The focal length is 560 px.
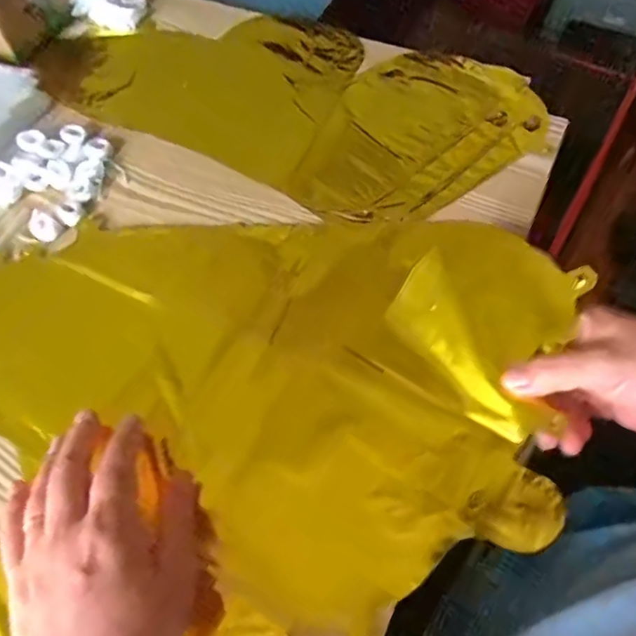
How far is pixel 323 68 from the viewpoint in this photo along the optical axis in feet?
1.720

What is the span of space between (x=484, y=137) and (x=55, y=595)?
424 millimetres

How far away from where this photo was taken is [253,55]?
1.720 ft

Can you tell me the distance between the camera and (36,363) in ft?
1.265

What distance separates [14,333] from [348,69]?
0.364 m

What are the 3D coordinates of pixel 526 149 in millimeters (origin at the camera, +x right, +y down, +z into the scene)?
(171, -138, 444)

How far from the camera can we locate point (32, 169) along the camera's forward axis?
46.2cm

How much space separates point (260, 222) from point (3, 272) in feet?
0.627

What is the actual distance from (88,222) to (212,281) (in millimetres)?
118

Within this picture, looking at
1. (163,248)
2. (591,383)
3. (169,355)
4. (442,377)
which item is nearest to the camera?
(591,383)

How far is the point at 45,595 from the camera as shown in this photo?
0.852ft

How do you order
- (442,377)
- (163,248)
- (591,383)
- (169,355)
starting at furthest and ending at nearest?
(163,248)
(169,355)
(442,377)
(591,383)

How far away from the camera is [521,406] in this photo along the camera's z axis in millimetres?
317

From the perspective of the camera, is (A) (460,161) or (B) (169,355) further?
(A) (460,161)

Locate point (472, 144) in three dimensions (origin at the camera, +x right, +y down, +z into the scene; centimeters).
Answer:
(12.8, -14.3, 45.0)

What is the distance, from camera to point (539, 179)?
0.422 meters

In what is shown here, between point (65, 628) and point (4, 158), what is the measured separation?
380mm

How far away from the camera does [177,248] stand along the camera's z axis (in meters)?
0.419

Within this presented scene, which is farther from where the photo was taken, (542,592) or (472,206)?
(472,206)

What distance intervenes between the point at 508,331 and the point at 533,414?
2.05 inches

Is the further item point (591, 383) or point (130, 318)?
point (130, 318)

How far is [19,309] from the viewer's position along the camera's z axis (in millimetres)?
405

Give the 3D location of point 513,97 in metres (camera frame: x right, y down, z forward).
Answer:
(0.168, -0.189, 0.465)
